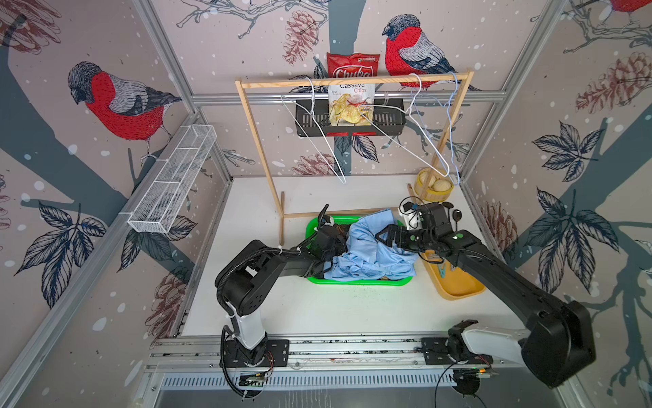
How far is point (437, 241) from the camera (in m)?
0.62
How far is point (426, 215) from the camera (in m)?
0.65
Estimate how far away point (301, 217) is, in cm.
104.4
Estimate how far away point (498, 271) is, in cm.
49.9
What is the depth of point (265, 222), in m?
1.07
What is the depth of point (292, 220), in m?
1.07
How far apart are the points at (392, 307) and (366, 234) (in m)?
0.26
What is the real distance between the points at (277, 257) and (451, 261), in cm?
40.3
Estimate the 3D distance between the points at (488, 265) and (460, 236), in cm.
9.2
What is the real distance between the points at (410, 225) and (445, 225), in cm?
11.1
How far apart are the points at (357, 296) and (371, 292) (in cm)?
5.3
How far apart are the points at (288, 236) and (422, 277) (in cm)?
54.1
